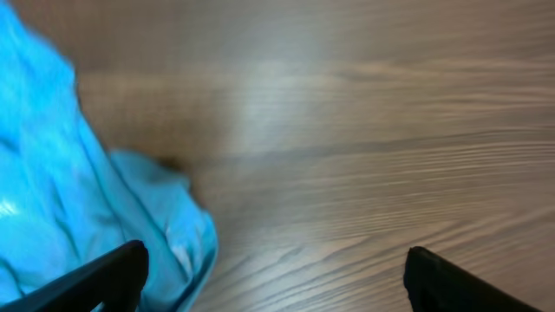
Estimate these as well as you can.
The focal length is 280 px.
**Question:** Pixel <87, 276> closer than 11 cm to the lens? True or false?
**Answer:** true

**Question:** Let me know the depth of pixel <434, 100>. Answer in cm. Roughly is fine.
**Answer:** approximately 27 cm

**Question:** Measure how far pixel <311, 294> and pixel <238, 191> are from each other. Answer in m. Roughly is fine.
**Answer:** approximately 0.12 m

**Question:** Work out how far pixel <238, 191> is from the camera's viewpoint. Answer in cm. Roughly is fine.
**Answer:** approximately 24 cm

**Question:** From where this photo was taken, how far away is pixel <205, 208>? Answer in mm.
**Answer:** approximately 239 mm

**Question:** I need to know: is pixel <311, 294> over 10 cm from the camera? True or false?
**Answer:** true

